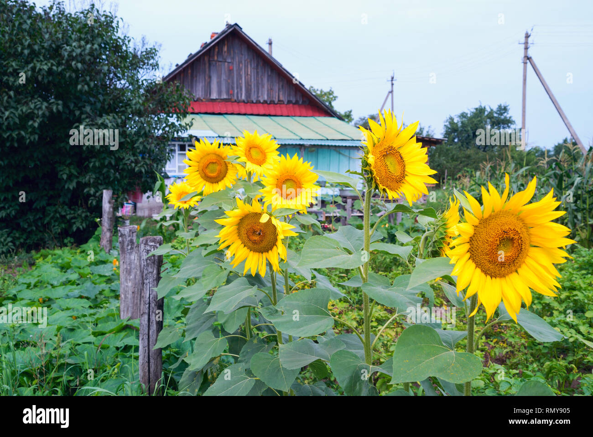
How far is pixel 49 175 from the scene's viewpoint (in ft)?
26.8

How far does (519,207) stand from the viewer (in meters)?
1.01

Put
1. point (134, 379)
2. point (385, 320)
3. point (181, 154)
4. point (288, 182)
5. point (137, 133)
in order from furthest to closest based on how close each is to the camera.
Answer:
point (181, 154), point (137, 133), point (385, 320), point (134, 379), point (288, 182)

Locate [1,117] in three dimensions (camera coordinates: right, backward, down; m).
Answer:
(-5.21, -7.20, -1.78)

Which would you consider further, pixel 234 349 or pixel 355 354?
pixel 234 349

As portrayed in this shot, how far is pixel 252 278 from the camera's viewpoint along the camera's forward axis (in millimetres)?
1889

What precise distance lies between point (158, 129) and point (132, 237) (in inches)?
220

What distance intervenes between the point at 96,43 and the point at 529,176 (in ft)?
31.0

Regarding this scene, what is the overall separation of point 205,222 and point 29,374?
1754 millimetres

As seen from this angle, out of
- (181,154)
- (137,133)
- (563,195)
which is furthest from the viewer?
(181,154)

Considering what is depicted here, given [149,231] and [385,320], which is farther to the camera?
[149,231]

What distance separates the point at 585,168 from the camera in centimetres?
672

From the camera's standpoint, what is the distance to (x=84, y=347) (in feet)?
9.52

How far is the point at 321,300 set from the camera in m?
1.37

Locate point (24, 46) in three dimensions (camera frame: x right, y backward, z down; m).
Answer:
(-4.85, -7.29, -3.07)

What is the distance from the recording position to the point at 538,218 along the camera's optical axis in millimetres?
1010

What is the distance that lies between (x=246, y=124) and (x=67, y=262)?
10.1m

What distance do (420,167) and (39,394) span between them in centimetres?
251

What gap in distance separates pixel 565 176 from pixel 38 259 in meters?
9.23

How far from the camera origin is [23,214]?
7980 millimetres

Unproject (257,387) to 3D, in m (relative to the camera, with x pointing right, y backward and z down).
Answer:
(-0.16, -1.67, 0.69)

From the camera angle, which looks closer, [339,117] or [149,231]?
[149,231]

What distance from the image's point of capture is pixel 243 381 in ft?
5.28
